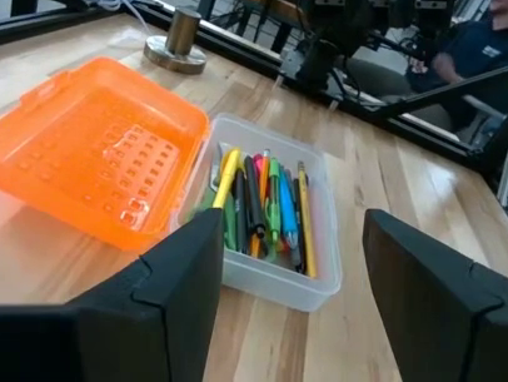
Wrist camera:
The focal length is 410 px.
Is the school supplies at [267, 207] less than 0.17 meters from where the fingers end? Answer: no
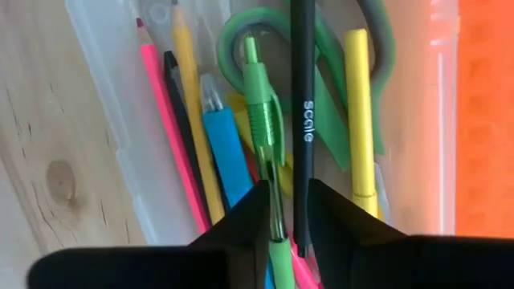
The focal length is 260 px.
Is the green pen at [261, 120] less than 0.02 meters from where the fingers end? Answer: no
